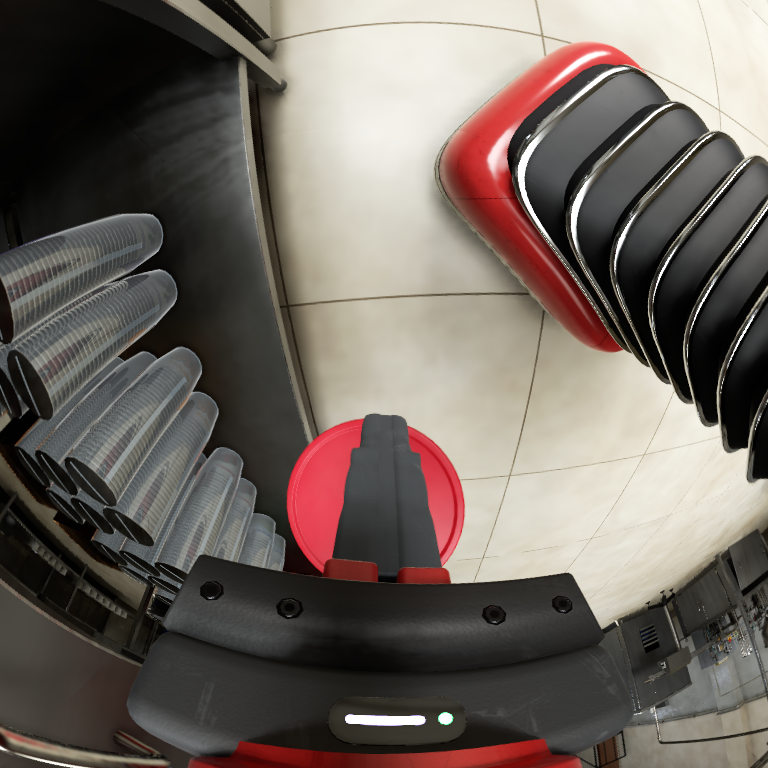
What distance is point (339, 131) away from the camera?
1.654ft

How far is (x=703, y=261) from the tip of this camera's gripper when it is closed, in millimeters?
366

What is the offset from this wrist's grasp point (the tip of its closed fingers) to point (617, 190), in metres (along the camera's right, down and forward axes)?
(0.278, -0.253, 0.105)

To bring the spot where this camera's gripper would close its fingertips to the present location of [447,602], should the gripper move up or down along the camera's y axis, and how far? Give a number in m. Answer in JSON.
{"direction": "down", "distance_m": 0.017}

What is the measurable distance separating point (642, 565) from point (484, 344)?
249.6 cm

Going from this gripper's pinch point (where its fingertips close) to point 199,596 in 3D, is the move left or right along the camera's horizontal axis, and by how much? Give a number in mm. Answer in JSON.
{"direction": "left", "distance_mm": 33}

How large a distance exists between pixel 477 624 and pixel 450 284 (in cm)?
69.7

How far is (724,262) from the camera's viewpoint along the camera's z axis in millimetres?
174

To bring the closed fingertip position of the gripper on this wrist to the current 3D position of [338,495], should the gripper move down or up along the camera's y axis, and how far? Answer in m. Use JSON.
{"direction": "down", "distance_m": 0.055}

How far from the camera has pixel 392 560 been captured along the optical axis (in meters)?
0.073

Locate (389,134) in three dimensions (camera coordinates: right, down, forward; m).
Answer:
(0.011, -0.484, 0.508)

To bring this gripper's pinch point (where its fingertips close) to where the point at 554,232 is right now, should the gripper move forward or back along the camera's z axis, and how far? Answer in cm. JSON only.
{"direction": "forward", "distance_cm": 19.6}

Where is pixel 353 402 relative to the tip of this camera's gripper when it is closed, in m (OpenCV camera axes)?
(-0.081, 0.026, 0.694)

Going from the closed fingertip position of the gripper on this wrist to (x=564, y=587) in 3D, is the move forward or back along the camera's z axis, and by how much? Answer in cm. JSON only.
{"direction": "back", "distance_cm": 11.5}

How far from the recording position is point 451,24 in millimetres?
354

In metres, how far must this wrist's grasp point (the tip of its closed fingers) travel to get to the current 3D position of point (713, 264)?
0.372

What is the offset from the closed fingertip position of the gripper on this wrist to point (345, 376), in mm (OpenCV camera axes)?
(-97, -42, 650)

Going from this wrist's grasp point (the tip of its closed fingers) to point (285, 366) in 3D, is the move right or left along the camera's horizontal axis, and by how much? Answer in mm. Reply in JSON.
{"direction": "left", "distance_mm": 167}

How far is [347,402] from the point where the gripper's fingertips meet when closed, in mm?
702

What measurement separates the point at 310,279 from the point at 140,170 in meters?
0.425
